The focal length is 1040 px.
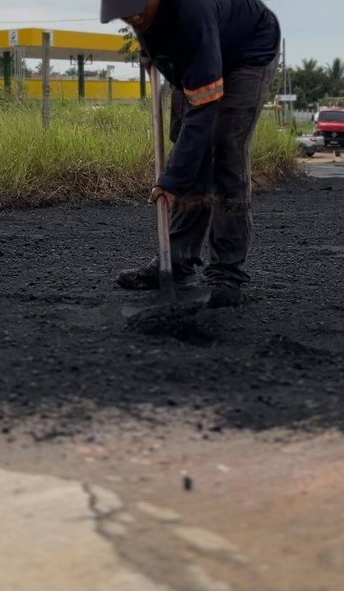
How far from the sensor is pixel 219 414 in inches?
112

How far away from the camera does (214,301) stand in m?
4.16

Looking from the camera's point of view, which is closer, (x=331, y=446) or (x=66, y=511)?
(x=66, y=511)

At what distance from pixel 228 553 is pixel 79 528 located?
29 centimetres

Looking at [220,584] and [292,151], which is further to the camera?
[292,151]

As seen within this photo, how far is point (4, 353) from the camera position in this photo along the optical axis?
10.9 feet

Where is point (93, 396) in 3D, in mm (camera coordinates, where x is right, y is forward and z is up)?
(-218, 2929, -278)

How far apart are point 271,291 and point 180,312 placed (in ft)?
3.42

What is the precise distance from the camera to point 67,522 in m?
2.12

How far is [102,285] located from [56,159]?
5.15 m

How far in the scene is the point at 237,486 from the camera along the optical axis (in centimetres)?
238

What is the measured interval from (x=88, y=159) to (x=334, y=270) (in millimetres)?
4843

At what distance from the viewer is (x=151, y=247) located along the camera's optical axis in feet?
20.5

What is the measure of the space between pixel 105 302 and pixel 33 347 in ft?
2.79

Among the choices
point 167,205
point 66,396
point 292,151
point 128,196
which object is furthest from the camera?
point 292,151

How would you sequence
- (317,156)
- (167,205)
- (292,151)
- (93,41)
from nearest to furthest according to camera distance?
1. (167,205)
2. (292,151)
3. (317,156)
4. (93,41)

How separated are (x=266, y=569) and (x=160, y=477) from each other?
0.45m

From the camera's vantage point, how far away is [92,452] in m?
2.53

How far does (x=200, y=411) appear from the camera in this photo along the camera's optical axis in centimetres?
286

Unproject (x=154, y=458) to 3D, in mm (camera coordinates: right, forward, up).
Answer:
(-42, 2512, -379)

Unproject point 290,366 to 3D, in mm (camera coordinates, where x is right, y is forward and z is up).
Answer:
(366, 3319, -216)

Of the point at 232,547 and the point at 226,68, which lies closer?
the point at 232,547

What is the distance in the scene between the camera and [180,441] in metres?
2.63
